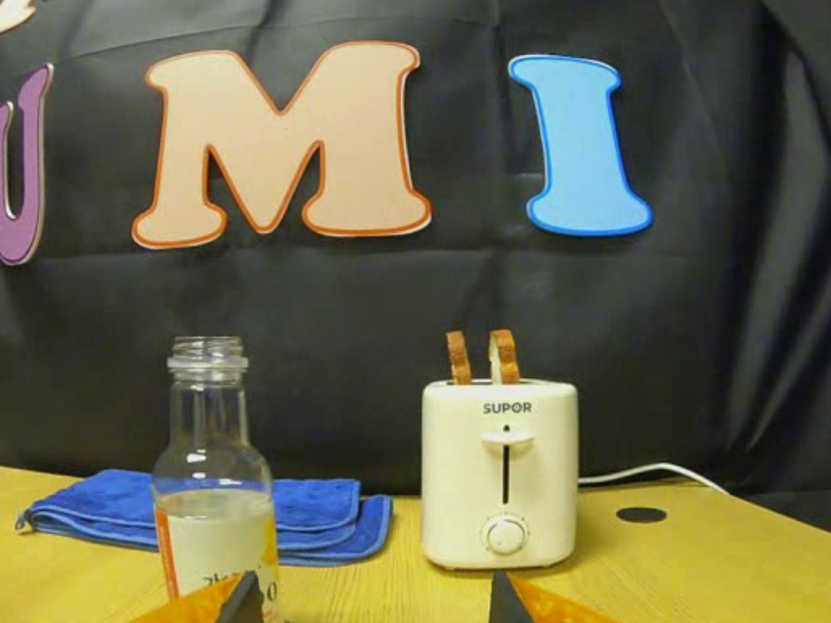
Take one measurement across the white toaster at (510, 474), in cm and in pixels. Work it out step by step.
Actual span ≈ 12.0 cm
Edge pixels: (421, 474), (577, 474)
Span in the image = 577 - 421 = 156 px
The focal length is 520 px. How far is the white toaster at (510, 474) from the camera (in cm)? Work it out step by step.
Distance = focal length * actual span / span in the image = 520 * 12.0 / 156 = 40.0 cm
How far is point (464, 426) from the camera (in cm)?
37.4
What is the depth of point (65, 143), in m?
0.61
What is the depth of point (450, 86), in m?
0.57
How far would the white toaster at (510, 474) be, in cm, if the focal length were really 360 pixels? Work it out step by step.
Distance = focal length * actual span / span in the image = 360 * 12.0 / 156 = 27.7 cm
